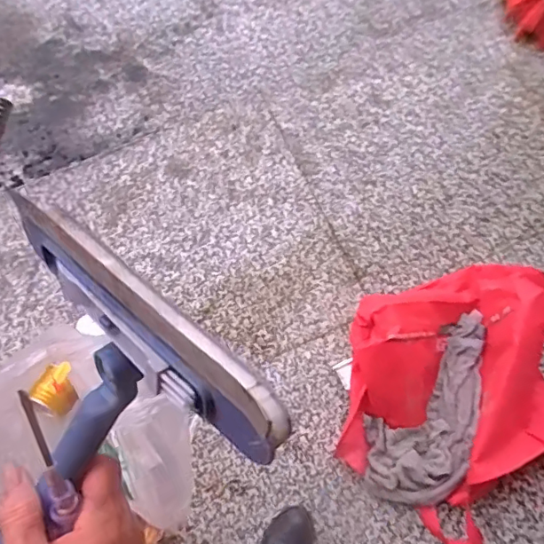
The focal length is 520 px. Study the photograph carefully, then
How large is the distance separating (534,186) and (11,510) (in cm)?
124.9

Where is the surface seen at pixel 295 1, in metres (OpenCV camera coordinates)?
(0.065, -0.761, 1.440)

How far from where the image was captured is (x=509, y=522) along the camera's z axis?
1.041 m

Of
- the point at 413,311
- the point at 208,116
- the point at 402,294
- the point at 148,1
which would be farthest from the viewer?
the point at 148,1

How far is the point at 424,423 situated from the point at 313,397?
0.743ft

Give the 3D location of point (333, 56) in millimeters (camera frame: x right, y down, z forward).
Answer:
(161, -570, 1359)

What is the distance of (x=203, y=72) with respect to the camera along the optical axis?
1.343 m

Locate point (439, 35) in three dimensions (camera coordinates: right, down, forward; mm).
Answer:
(439, -621, 1352)

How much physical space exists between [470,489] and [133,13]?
1.380 metres

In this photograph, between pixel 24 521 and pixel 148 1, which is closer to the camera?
pixel 24 521

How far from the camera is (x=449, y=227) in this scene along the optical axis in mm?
1192

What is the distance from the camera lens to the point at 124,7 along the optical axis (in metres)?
1.370

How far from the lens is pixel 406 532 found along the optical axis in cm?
103.1

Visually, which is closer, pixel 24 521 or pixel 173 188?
pixel 24 521

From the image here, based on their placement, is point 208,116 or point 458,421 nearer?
point 458,421

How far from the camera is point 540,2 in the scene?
131.1 centimetres

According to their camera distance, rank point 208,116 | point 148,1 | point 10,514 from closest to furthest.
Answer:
point 10,514 → point 208,116 → point 148,1

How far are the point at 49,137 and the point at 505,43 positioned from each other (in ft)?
3.893

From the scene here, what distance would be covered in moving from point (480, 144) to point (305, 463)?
843mm

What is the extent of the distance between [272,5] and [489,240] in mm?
869

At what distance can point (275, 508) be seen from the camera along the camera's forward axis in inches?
40.43

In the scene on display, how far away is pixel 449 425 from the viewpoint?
105.7 cm

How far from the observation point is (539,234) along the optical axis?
47.32 inches
